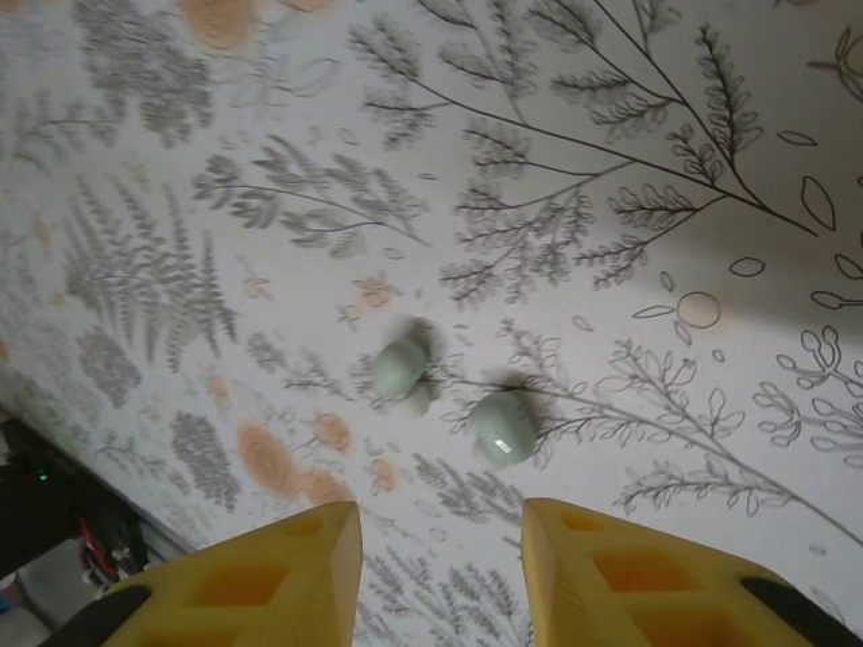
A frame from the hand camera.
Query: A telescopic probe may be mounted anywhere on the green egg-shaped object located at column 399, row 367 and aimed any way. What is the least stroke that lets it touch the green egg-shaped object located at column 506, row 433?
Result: Approx. 0.021 m
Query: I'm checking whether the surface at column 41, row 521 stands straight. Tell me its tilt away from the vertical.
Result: Approx. 9 degrees
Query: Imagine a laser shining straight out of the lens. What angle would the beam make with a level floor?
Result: Approx. 50 degrees
